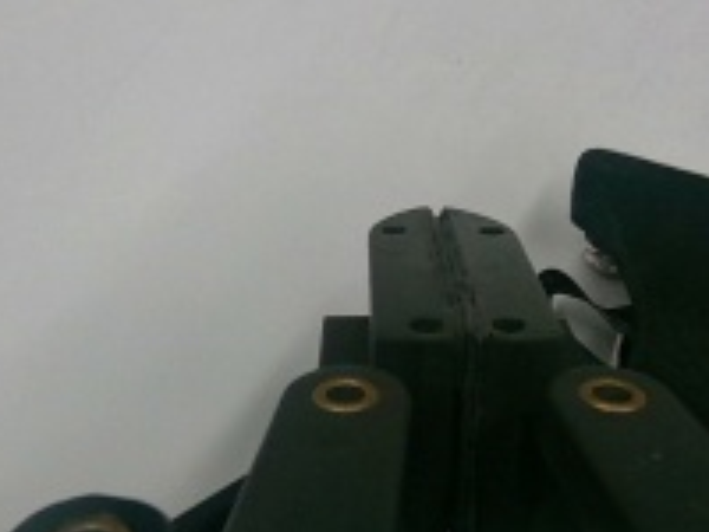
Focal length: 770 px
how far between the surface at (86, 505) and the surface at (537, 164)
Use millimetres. Roughly 113 millimetres.
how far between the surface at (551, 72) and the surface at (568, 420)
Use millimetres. Roughly 111 millimetres.
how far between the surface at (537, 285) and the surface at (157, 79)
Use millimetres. Roughly 112 millimetres.
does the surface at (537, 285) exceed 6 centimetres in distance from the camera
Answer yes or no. Yes.
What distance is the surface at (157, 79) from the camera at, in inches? Roughly 6.8 inches.
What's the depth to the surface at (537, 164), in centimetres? Roughly 15.2 centimetres.
